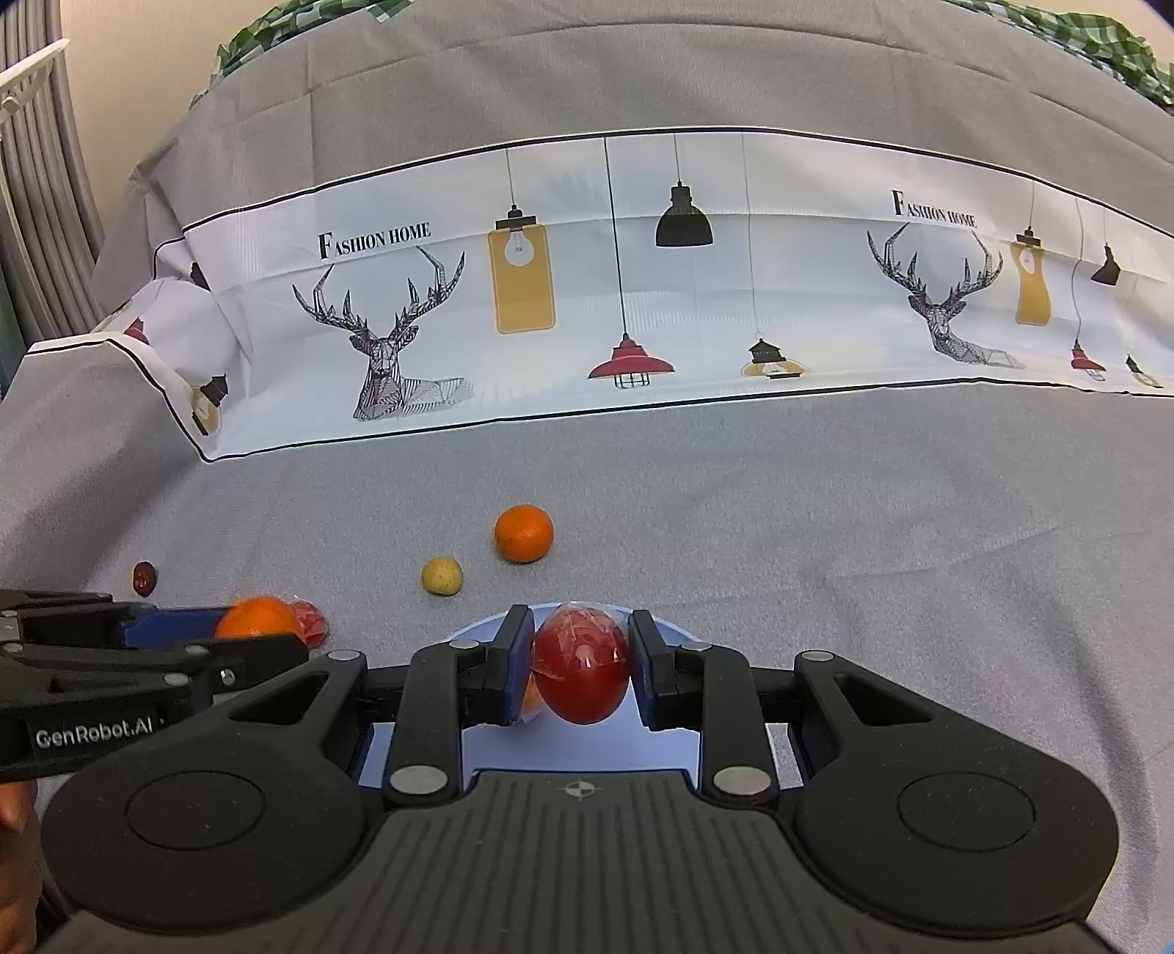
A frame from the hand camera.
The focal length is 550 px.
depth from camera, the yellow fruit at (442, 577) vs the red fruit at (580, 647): farther
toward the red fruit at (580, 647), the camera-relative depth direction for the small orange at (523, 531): closer
